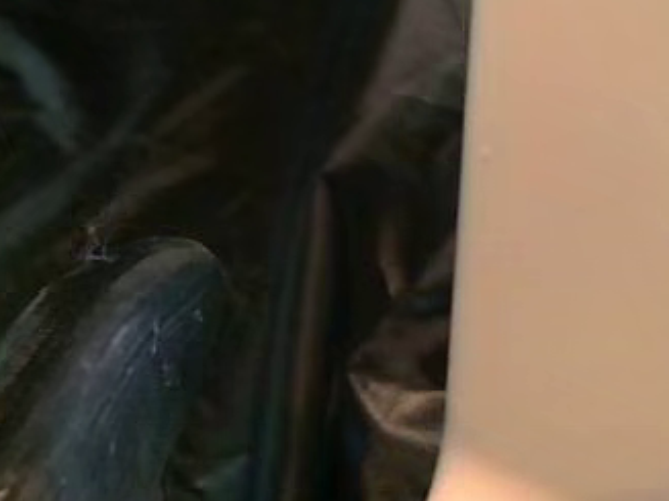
range pixel 573,369 to pixel 612,123 (centimeters) = 2.5
measured depth of pixel 140,301 (centimeters) = 8.2
depth to pixel 168,285 (centimeters) = 8.7
